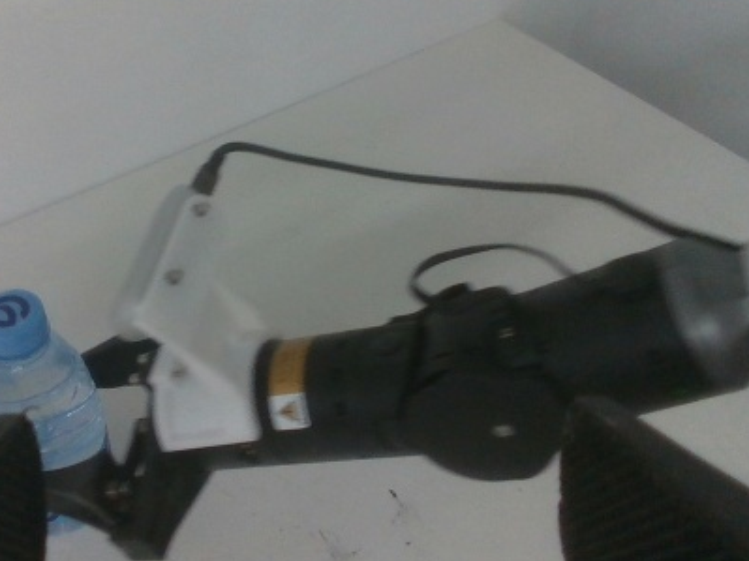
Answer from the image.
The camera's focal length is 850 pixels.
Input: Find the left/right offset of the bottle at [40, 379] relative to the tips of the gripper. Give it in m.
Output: Best guess: 0.113 metres left.
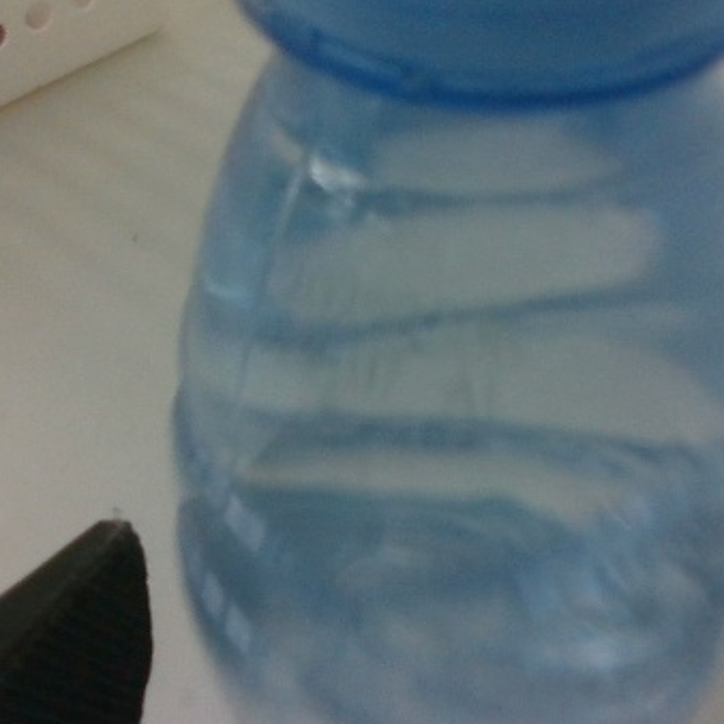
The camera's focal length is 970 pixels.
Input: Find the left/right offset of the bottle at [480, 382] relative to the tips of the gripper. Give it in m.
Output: Best guess: 0.014 metres right.
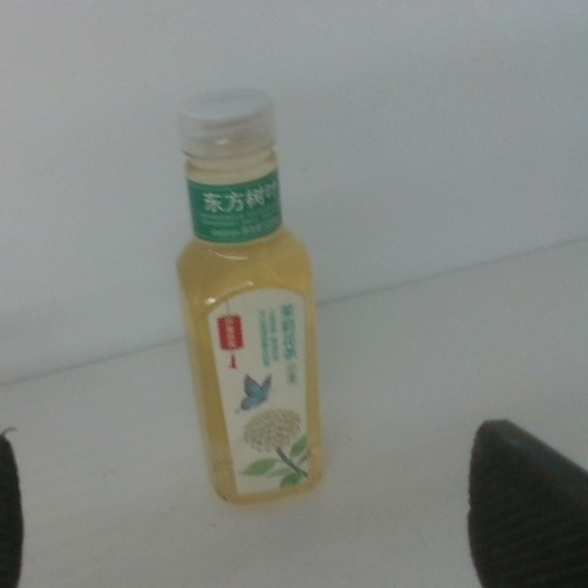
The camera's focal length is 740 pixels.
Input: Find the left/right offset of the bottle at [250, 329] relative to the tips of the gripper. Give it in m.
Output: Best guess: 0.010 metres right.
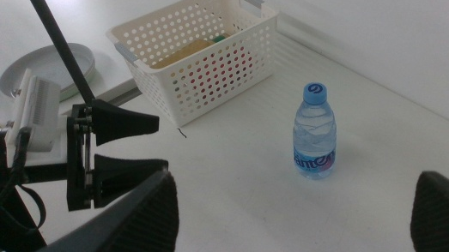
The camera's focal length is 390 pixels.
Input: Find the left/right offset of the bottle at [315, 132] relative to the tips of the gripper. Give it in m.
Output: Best guess: 0.047 metres right.
